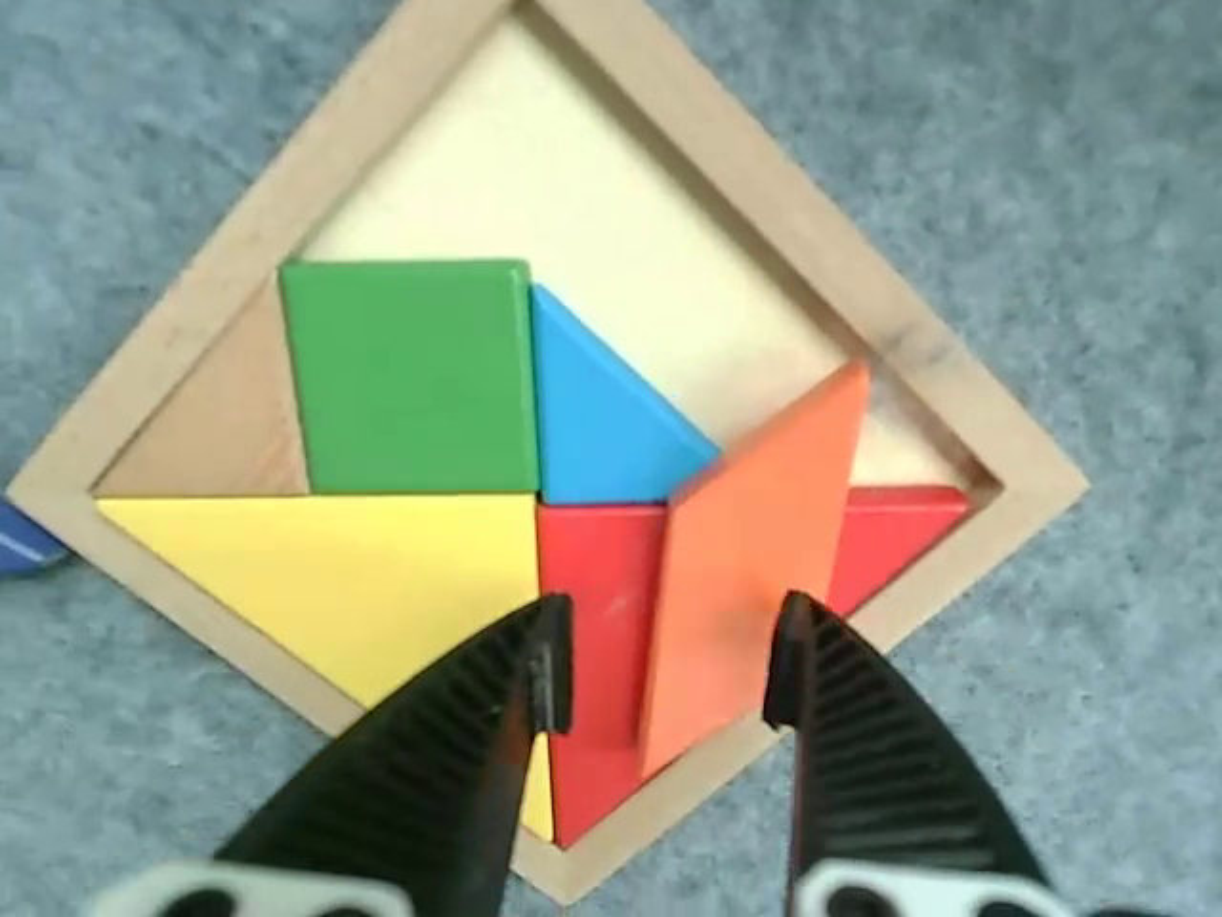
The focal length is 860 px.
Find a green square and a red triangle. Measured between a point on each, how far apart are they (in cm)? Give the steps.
Green square: at (409, 348), depth ≈ 12.5 cm
Red triangle: at (892, 524), depth ≈ 13.5 cm
Gap in the image plane ≈ 7.8 cm
Depth gap = 13.5 - 12.5 = 1.0 cm
Total distance = √(gap in the image plane² + depth gap²) = √(7.8² + 1.0²) = 7.9 cm
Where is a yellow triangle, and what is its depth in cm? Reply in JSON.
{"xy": [367, 587], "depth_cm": 13.9}
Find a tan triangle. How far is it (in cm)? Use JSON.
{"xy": [222, 438], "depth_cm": 13.1}
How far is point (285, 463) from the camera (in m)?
0.13
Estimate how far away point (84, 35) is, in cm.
12.1
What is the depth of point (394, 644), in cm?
14.2
